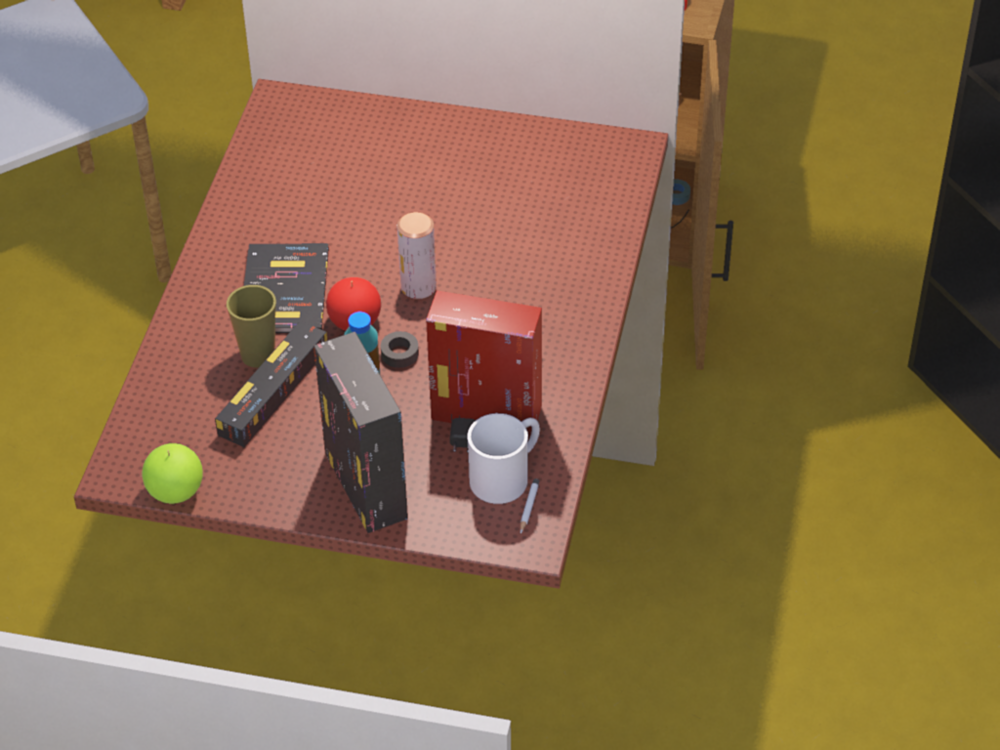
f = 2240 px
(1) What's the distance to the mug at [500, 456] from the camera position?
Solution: 3.11 m
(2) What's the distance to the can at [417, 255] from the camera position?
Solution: 3.26 m
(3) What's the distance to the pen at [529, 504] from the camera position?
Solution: 3.06 m
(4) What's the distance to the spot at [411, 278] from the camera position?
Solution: 3.30 m
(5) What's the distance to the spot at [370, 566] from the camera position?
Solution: 4.03 m
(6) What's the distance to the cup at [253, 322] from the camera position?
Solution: 3.16 m
